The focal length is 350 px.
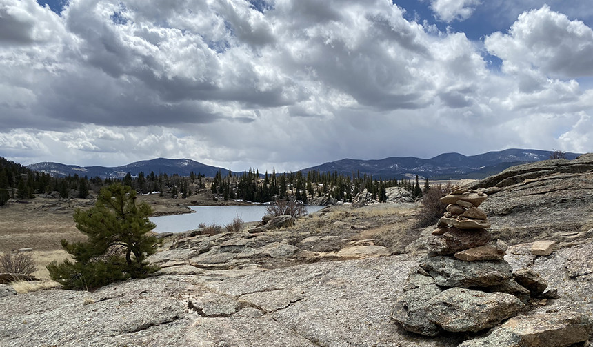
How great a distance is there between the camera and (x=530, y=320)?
19.0 ft

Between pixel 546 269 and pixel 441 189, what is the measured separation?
52.4ft

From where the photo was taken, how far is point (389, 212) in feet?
111

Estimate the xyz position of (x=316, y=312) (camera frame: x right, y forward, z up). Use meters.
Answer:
(0.49, 8.36, -3.37)

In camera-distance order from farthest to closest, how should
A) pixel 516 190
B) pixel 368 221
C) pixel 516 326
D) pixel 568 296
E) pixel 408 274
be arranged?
pixel 368 221 → pixel 516 190 → pixel 408 274 → pixel 568 296 → pixel 516 326

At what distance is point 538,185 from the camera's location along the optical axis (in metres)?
16.4

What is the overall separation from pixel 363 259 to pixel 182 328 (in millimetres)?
7359

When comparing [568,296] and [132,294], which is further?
[132,294]

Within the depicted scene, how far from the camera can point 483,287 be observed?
278 inches

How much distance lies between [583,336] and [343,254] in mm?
10768

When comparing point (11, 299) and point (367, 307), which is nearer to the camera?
point (367, 307)

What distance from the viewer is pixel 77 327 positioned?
791cm

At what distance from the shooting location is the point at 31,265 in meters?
22.1

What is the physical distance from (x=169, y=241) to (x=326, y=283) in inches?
1058

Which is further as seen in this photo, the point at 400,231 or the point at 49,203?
the point at 49,203

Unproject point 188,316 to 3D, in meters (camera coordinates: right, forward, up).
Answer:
(-2.58, 8.26, -3.41)

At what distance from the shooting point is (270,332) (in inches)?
292

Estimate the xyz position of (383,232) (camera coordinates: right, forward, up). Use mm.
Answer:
(4822, 19250, -3304)

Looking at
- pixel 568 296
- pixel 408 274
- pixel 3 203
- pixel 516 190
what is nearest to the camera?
pixel 568 296

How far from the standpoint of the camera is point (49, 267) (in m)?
13.3

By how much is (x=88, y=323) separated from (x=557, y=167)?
20994 mm

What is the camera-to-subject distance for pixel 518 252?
10.3m

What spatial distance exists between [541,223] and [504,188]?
4963mm
